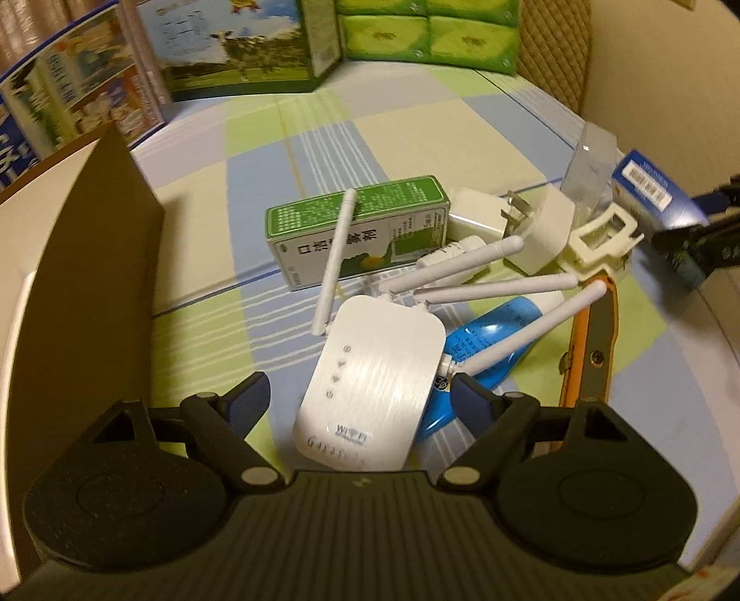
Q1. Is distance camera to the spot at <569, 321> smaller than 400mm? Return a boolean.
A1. true

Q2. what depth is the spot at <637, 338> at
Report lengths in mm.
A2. 192mm

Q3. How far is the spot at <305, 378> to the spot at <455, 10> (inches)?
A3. 19.4in

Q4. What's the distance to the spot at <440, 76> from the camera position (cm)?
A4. 41.1cm

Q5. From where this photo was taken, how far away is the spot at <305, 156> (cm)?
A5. 32.4cm

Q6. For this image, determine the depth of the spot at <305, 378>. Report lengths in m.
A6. 0.206m

